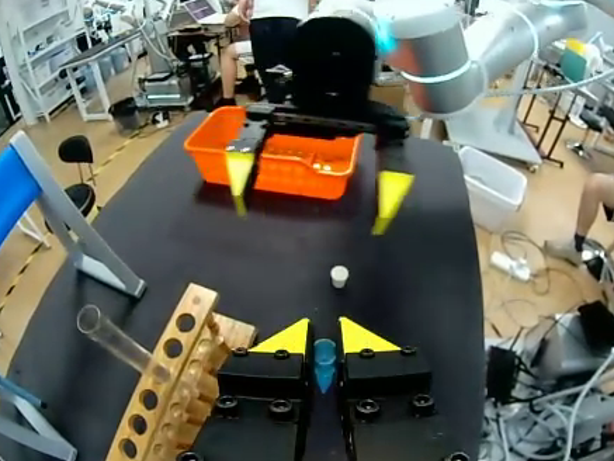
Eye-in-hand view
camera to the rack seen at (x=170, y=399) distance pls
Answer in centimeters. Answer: 23 cm
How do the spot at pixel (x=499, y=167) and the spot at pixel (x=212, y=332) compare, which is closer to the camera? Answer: The spot at pixel (x=212, y=332)
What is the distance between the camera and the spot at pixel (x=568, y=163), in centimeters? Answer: 190 cm
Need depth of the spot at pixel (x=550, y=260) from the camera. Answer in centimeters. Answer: 127 cm
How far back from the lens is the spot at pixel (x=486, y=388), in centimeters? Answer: 81 cm
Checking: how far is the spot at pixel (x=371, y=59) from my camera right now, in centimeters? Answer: 20 cm
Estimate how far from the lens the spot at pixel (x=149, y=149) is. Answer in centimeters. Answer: 201 cm
